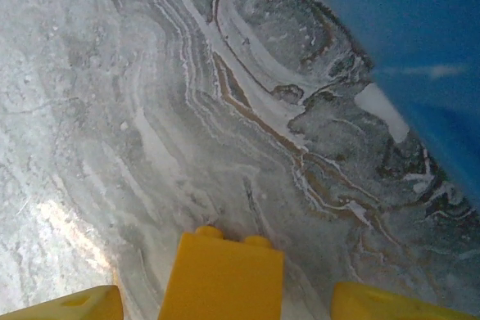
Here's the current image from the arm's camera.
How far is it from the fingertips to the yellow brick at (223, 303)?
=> 0.8cm
